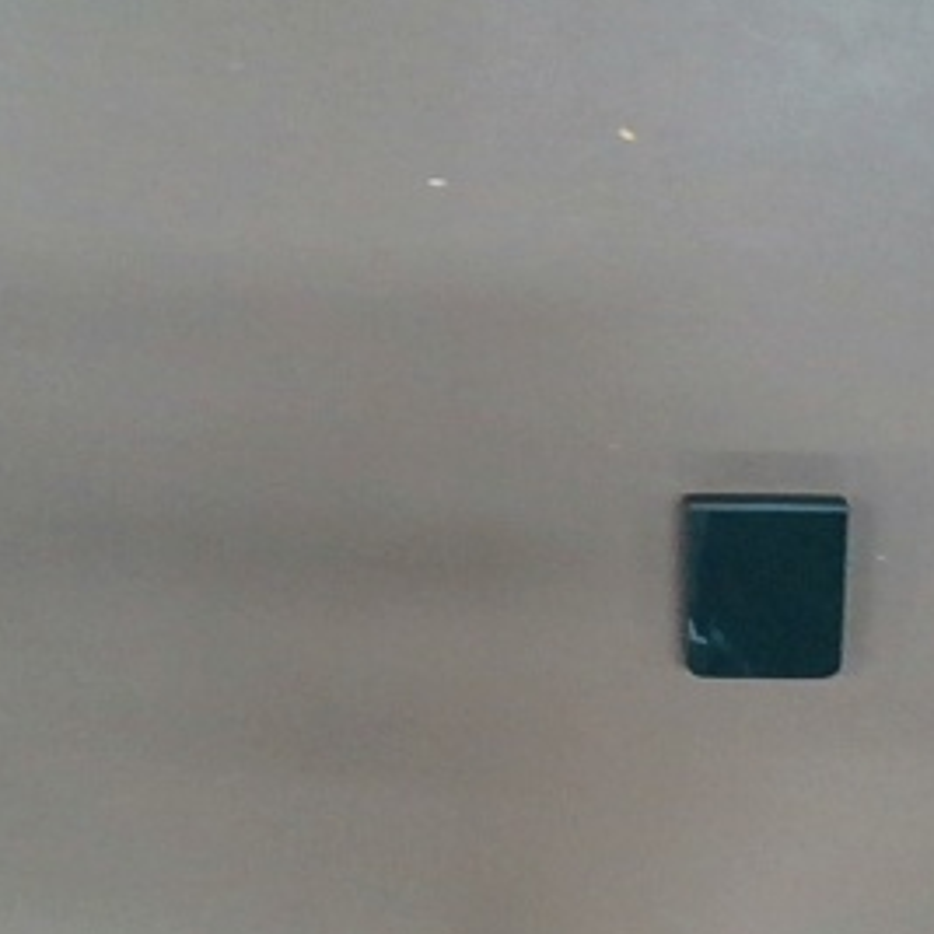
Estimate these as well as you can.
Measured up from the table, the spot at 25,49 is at 0.0 cm.
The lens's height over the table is 58.5 cm.
